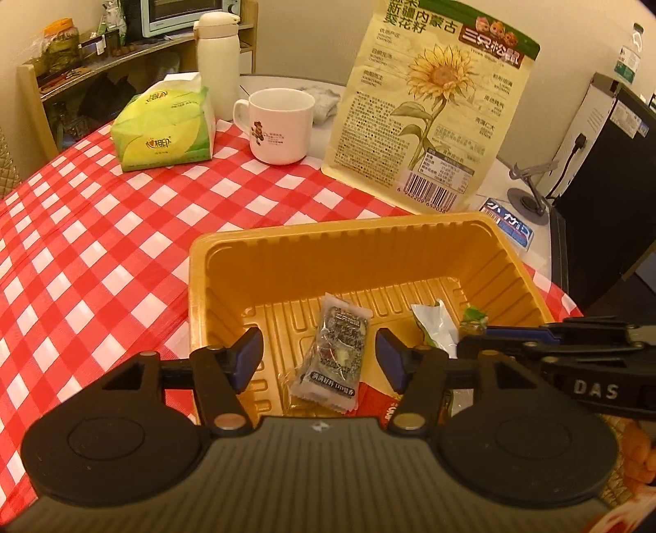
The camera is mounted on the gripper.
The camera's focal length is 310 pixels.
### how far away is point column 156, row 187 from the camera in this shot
0.343 m

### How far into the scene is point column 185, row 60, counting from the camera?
0.892 m

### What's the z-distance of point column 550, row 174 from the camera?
0.747 m

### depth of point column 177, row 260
0.279 m

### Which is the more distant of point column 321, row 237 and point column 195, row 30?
point column 195, row 30

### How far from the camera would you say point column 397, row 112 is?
0.321 m

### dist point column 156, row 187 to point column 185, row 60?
0.912 m

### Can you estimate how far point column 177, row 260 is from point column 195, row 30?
0.361 m

